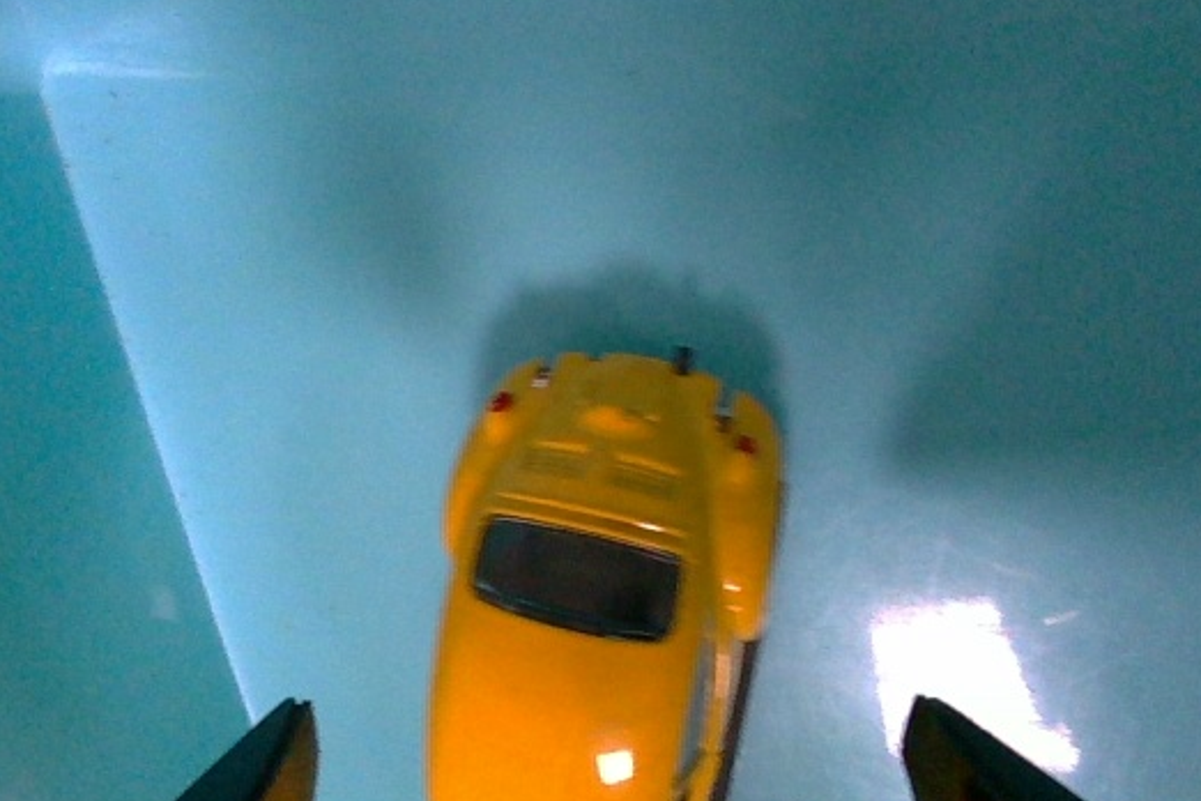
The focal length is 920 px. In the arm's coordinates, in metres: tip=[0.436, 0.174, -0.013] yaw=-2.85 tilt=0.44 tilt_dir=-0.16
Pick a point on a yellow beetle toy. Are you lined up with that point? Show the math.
Yellow beetle toy: at (601, 650)
Where the gripper would land: (621, 661)
Error right in the image: about -0.003 m
Error up in the image: about 0.001 m
Image right, in the arm's axes = (cos(yaw), sin(yaw)) = (cos(-2.85), sin(-2.85)) = (-0.958, -0.287)
Image up, in the arm's axes = (-sin(yaw), cos(yaw)) = (0.287, -0.958)
Move = error right * image right + error up * image up = -0.003 * (-0.958, -0.287) + 0.001 * (0.287, -0.958) = (0.003, 0.000) m
New position = tip + move = (0.436, 0.174) + (0.003, 0.000) = (0.439, 0.174) m
Distance to move = sqrt(0.003^2 + 0.000^2) = 0.003 m
Lined up (within 0.02 m)? 0.003 < 0.02, so yes
